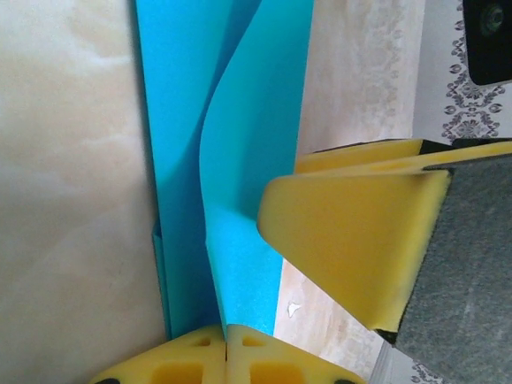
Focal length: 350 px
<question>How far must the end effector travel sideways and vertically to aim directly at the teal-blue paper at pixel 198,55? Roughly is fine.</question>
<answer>left 6 millimeters, then up 70 millimeters</answer>
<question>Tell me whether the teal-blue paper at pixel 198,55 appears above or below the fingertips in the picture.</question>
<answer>above</answer>
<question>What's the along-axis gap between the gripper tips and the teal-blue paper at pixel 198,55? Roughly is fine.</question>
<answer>16 millimeters</answer>
